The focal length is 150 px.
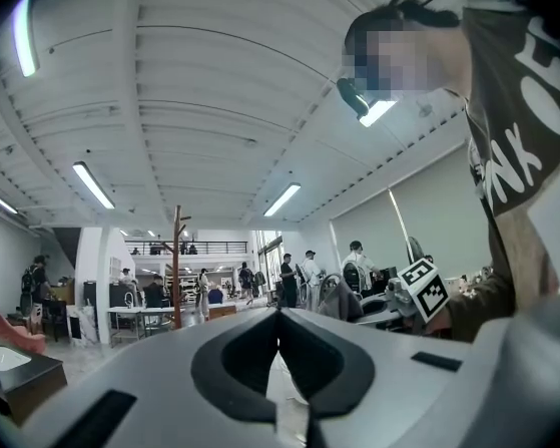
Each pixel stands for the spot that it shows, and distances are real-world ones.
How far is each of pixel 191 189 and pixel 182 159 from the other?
767mm

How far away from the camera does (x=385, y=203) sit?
2815 millimetres

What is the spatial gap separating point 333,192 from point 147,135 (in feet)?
11.656

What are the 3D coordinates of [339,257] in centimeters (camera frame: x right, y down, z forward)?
(155.5, 85.4, 377.0)

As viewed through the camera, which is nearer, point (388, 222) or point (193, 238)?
point (388, 222)

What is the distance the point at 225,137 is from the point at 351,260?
252.3 cm

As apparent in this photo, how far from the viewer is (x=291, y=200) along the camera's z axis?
352.4 cm

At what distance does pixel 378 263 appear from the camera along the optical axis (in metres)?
2.926

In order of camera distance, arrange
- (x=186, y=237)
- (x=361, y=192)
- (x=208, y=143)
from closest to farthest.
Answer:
1. (x=208, y=143)
2. (x=361, y=192)
3. (x=186, y=237)

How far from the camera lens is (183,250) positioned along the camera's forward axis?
15.096ft

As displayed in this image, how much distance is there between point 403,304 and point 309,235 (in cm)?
435.5

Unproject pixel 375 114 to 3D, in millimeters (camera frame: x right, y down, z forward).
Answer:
(946, -1100, 1203)

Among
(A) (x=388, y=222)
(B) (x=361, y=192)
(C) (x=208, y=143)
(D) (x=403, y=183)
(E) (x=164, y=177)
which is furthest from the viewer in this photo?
(B) (x=361, y=192)

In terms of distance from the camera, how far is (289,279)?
3908 millimetres

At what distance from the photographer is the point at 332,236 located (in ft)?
12.696

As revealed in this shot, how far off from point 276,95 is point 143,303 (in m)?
4.928

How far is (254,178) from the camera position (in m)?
2.585

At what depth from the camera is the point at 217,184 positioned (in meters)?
2.540

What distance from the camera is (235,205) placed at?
132.57 inches

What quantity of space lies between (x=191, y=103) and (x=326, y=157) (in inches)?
78.26

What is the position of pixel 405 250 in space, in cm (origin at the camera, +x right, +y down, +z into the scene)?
(245.2, 47.0, 245.9)

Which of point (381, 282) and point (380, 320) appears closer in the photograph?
point (380, 320)

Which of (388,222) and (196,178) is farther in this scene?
(388,222)
